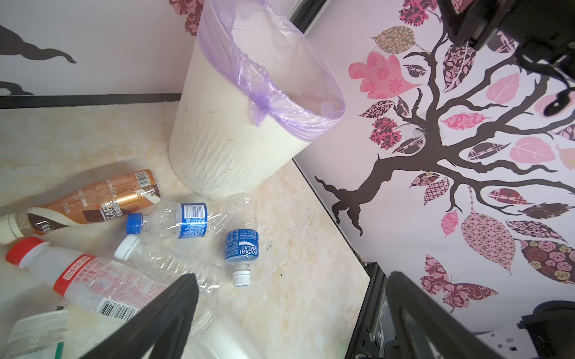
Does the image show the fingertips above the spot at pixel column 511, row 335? Yes.
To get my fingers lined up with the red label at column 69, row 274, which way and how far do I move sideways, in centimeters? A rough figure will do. Left: 26 cm.
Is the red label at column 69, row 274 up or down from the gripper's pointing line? Down.
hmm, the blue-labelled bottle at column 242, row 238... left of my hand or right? Left.
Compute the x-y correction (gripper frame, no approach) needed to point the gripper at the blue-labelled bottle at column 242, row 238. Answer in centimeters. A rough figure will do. Left: 9 cm, down: 19 cm.
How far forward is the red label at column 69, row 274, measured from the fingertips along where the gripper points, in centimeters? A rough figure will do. 10 cm.
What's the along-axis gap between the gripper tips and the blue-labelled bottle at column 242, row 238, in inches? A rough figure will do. 9 in.
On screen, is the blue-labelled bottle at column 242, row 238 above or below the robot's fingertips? Above.
